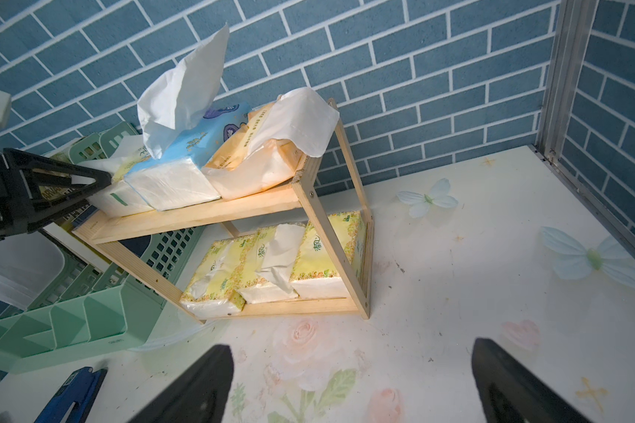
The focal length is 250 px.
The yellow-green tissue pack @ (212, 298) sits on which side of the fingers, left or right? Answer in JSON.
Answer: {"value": "left"}
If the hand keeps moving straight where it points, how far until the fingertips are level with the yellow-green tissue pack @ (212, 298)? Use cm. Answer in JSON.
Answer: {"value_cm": 22.6}
